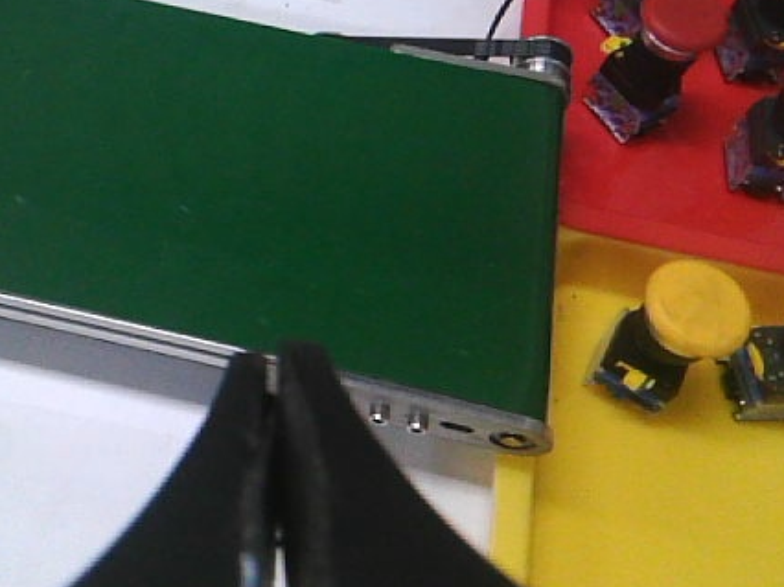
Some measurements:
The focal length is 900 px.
Please say which is farther from the gripper's fingertips: the yellow button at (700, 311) or the yellow tray at (687, 519). The yellow tray
From the camera's view, is the red tray at (654, 192) positioned to the right of the gripper? Yes
Compared to the yellow button, is the red tray at (654, 192) down or up on screen? Up
